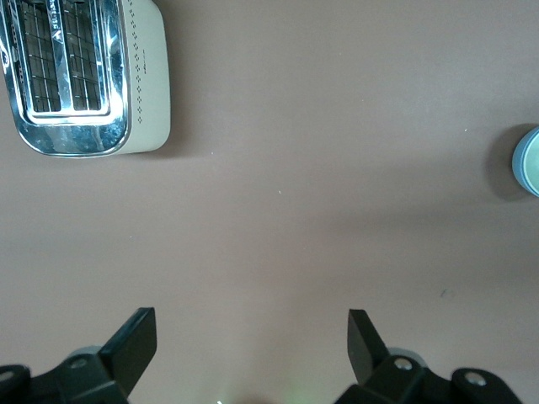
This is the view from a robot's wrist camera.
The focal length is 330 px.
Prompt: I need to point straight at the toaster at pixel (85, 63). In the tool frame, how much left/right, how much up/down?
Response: left by 23.0 cm and up by 22.2 cm

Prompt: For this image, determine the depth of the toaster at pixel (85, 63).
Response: 41.5 cm

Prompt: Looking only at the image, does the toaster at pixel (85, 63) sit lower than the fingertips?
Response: no

